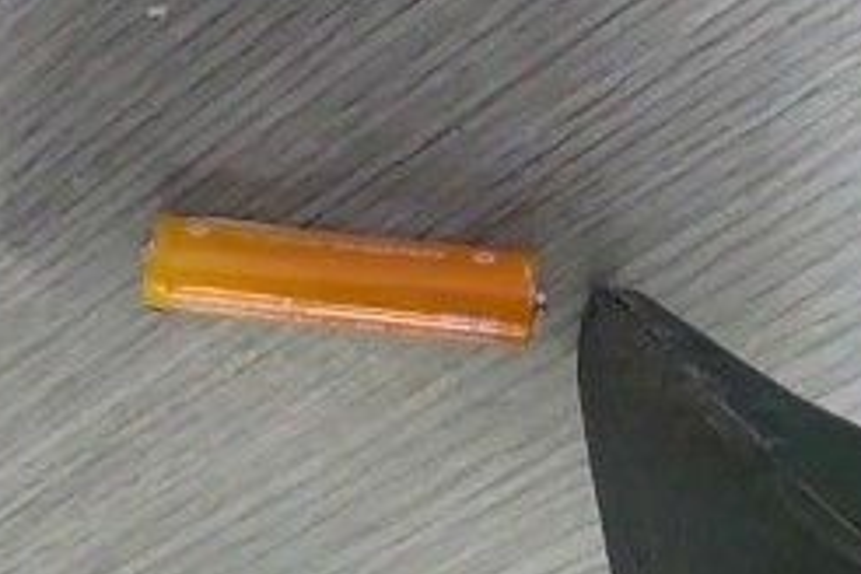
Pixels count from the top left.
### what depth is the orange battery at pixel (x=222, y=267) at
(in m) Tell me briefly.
The orange battery at pixel (x=222, y=267) has a depth from the camera of 0.146 m.

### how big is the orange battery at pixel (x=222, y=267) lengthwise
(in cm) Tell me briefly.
The longest measurement of the orange battery at pixel (x=222, y=267) is around 4.2 cm.

